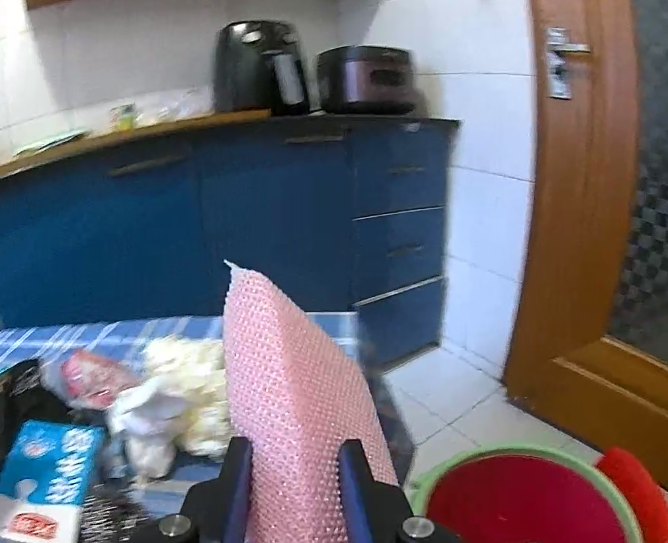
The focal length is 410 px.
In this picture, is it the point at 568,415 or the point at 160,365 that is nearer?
the point at 160,365

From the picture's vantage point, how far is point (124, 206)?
0.690 m

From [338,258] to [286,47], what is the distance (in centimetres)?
58.9

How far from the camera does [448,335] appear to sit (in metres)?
1.381

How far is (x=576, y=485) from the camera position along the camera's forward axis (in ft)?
1.050

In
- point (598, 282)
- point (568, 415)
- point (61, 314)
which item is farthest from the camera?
point (568, 415)

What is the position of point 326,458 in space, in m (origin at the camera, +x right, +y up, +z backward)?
(-0.002, -0.055, -0.111)

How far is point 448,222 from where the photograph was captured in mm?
1269

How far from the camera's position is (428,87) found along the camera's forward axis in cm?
118.3

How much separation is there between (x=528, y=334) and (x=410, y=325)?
395 mm

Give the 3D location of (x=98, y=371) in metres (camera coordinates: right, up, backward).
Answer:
(-0.196, -0.077, -0.290)

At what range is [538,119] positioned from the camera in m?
0.864

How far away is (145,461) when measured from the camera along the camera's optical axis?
0.793 feet

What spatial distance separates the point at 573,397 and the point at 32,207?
1.318 m

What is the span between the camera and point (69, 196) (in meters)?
0.618

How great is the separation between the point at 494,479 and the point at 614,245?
70.7 centimetres

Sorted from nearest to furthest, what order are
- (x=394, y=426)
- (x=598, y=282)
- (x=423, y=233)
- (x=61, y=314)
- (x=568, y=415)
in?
(x=394, y=426), (x=61, y=314), (x=598, y=282), (x=568, y=415), (x=423, y=233)

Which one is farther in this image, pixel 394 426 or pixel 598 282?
pixel 598 282

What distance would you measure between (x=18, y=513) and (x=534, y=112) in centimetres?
118.0

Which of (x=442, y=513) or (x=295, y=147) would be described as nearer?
(x=442, y=513)

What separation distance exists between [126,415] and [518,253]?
1.097m

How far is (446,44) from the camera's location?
3.532 feet

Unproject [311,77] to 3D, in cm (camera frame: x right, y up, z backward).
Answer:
(-5.6, 61.4, -117.1)
